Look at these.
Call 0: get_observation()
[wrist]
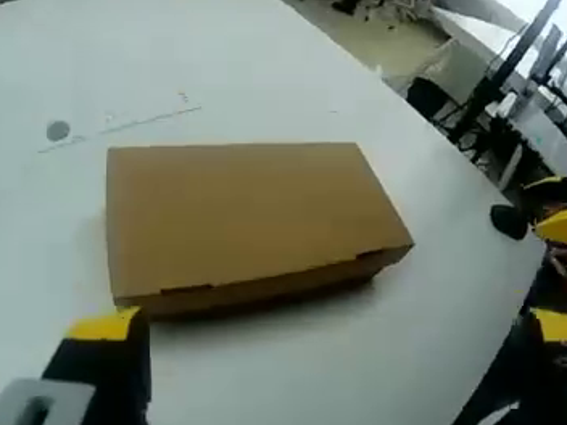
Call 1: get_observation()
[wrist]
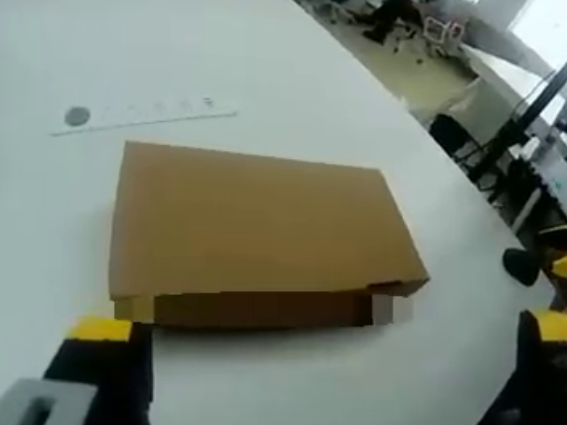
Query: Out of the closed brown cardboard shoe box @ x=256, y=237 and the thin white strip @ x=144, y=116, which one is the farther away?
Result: the thin white strip
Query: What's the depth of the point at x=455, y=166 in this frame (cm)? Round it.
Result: around 68 centimetres
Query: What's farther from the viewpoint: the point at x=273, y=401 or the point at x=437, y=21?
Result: the point at x=437, y=21
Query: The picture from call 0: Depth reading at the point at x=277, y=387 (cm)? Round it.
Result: around 31 centimetres
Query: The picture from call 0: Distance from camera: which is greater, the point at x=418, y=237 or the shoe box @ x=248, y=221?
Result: the point at x=418, y=237
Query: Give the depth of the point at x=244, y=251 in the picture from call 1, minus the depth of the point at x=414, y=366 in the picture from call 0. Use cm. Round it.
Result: -8 centimetres
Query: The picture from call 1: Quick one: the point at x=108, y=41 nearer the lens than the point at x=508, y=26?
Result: yes
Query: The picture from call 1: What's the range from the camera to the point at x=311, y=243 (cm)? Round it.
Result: around 31 centimetres
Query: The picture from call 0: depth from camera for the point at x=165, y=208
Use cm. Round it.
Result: around 29 centimetres
